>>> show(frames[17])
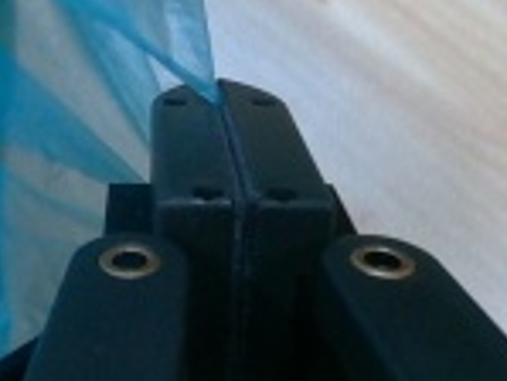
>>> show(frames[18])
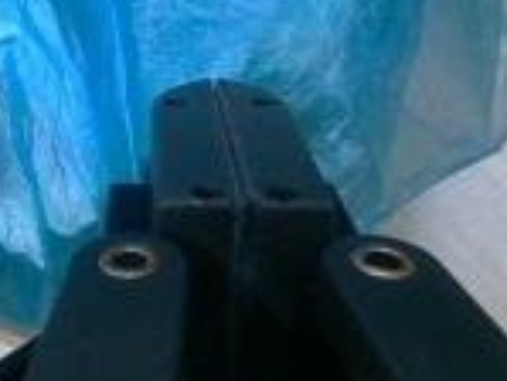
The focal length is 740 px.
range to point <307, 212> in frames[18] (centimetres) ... 8
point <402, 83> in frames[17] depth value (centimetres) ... 30
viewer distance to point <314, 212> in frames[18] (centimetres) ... 8
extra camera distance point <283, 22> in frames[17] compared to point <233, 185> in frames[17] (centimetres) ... 22
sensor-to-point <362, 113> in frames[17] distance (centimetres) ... 30
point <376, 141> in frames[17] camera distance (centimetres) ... 30
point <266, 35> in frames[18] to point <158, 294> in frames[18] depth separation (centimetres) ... 6
